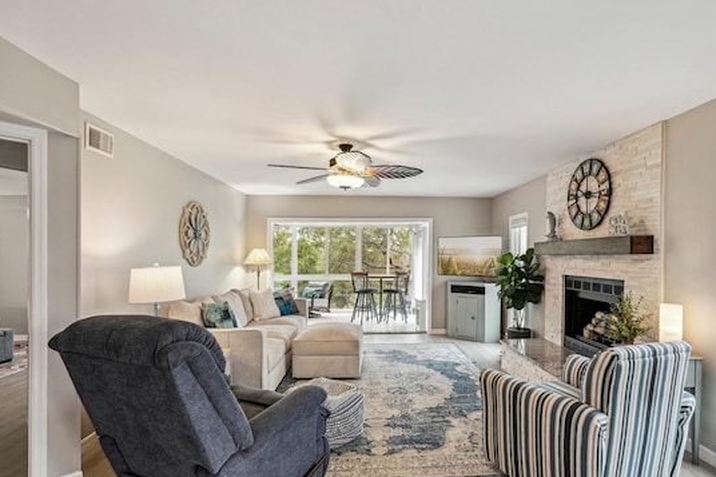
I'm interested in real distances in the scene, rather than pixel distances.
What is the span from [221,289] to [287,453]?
433 cm

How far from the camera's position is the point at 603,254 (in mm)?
3728

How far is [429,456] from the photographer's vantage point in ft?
8.92

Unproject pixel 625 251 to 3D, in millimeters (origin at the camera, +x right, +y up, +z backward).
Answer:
(2292, -116, -3237)

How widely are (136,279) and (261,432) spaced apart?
6.48 feet

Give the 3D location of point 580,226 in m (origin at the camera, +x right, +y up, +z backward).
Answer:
(2.47, 0.13, -4.24)

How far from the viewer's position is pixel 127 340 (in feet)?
5.24

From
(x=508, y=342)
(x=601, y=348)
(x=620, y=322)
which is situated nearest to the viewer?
(x=620, y=322)

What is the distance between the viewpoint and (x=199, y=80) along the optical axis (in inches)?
101

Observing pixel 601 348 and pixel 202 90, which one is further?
pixel 601 348

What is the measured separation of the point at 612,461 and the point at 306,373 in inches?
128

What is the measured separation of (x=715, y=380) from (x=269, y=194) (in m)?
6.43

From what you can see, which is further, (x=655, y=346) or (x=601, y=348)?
(x=601, y=348)

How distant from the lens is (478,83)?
8.17ft

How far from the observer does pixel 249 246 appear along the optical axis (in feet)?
23.9

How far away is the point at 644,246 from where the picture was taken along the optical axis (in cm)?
317

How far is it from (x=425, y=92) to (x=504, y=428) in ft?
7.28

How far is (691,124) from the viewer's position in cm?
283

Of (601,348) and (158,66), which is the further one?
(601,348)

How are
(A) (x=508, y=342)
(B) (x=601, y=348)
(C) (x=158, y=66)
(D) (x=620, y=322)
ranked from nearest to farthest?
(C) (x=158, y=66) < (D) (x=620, y=322) < (B) (x=601, y=348) < (A) (x=508, y=342)

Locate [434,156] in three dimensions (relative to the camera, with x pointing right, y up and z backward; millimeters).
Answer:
(861, 899, -4373)

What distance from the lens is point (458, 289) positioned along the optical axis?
681cm

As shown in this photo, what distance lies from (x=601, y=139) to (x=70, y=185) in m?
4.23
